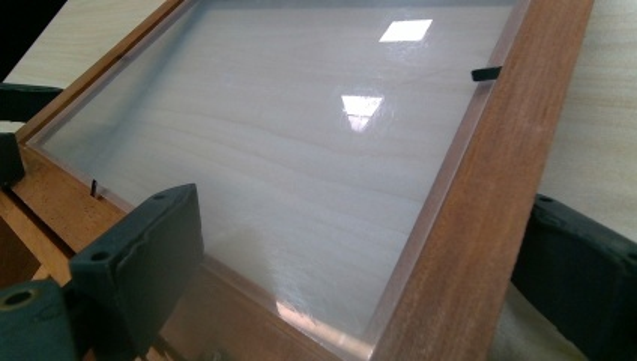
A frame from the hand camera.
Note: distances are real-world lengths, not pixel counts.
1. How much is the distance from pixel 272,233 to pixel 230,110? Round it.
Approx. 8 centimeters
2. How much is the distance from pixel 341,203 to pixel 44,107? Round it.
Approx. 21 centimeters
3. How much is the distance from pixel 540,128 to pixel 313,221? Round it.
Approx. 9 centimeters
